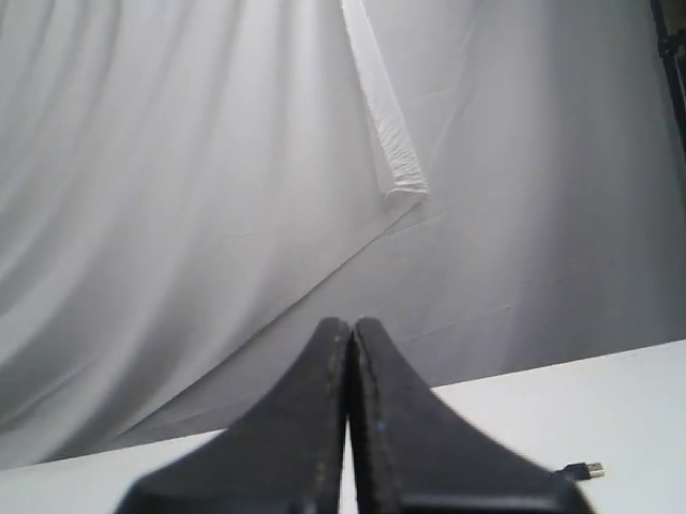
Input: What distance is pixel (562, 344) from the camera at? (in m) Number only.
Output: 1.16
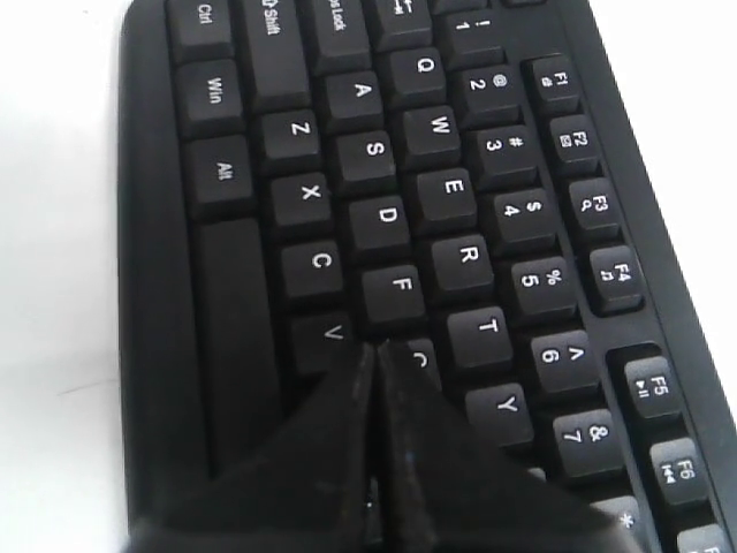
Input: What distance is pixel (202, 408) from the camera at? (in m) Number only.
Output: 0.14
